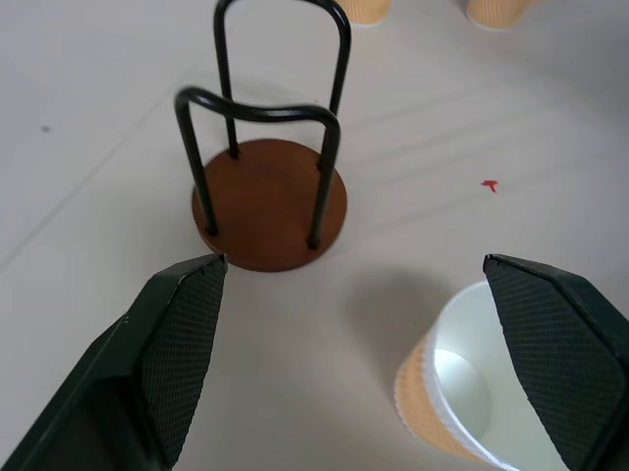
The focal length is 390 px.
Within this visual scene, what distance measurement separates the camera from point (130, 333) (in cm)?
6.3

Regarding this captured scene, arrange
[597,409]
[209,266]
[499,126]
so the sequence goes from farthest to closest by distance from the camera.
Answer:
1. [499,126]
2. [209,266]
3. [597,409]

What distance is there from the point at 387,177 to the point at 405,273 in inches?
3.11

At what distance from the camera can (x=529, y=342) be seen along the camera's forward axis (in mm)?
83

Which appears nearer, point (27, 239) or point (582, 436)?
point (582, 436)

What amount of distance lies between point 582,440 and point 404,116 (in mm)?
295

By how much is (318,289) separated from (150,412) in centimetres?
19.2

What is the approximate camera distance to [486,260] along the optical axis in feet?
0.35

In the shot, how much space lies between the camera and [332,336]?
0.24 metres

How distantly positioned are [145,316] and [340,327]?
184mm

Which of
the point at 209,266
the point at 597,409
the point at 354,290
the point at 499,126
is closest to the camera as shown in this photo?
the point at 597,409

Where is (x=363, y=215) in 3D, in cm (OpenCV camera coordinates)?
(3.5, -1.6, 28.0)

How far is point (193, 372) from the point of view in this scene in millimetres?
77

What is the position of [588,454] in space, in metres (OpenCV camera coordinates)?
(0.046, 0.037, 0.065)

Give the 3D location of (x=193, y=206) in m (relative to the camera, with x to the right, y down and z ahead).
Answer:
(-0.085, -0.022, 0.271)

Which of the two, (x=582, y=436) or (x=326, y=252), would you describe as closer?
(x=582, y=436)

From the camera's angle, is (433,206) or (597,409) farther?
(433,206)

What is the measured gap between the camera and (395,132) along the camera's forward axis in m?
0.32

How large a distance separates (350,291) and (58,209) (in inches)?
8.37

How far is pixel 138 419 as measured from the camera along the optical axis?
61 mm

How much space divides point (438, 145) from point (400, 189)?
57 millimetres

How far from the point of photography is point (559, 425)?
2.84 inches

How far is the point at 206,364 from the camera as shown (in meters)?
0.09
